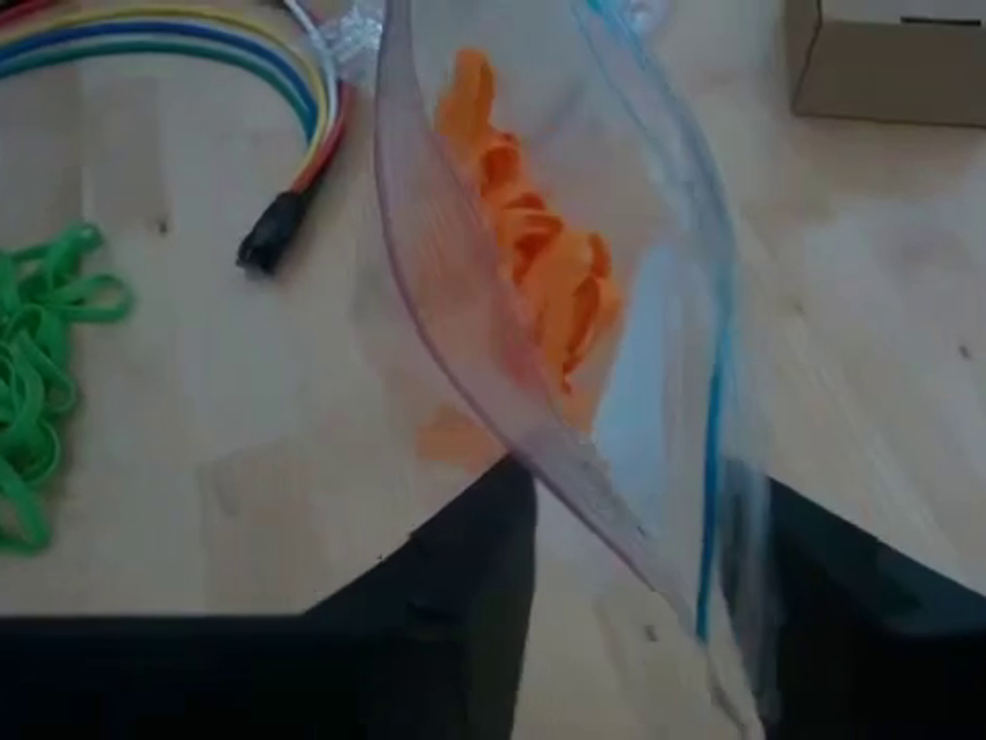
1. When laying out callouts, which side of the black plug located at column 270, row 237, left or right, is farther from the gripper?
left
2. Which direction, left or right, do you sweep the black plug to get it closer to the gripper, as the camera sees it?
right
